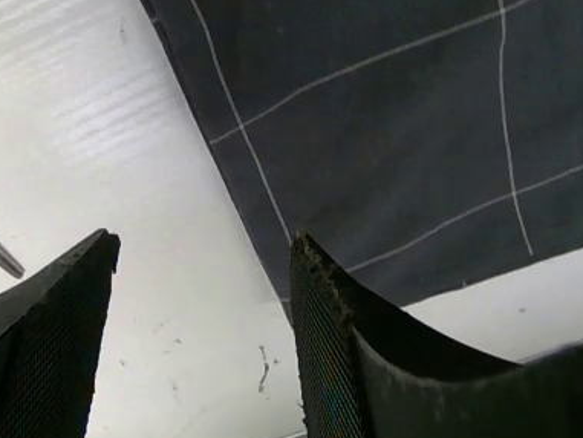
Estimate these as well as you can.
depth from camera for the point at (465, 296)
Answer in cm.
31.8 cm

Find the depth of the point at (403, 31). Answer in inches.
8.1 in

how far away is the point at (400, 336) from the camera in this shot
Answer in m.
0.088 m

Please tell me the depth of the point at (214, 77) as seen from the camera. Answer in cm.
20.1 cm

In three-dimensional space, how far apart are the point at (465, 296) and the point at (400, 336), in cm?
24.3 cm

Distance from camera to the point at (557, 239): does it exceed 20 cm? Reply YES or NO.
YES

